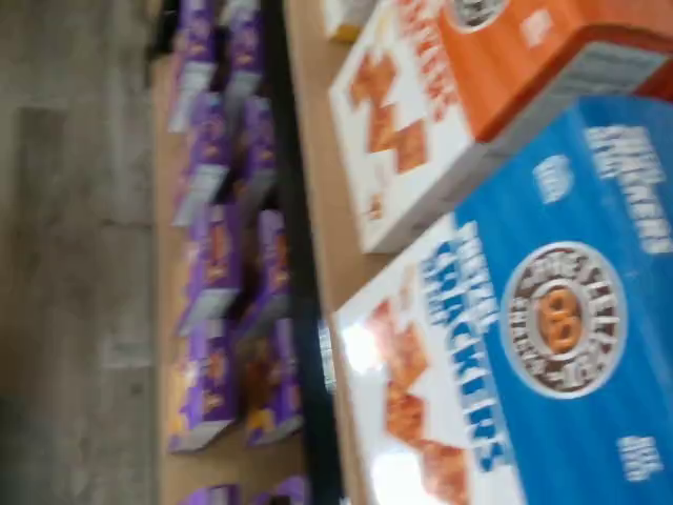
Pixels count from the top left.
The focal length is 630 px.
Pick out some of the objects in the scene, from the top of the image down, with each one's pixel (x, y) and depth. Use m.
purple snack box: [243, 18], 1.135 m
purple snack box: [195, 57], 1.082 m
orange cracker box: [432, 97], 0.363 m
purple snack box: [208, 165], 0.966 m
purple snack box: [259, 170], 1.022 m
purple snack box: [216, 271], 0.889 m
purple snack box: [271, 303], 0.948 m
blue cracker box: [519, 350], 0.253 m
purple snack box: [207, 391], 0.813 m
purple snack box: [281, 417], 0.878 m

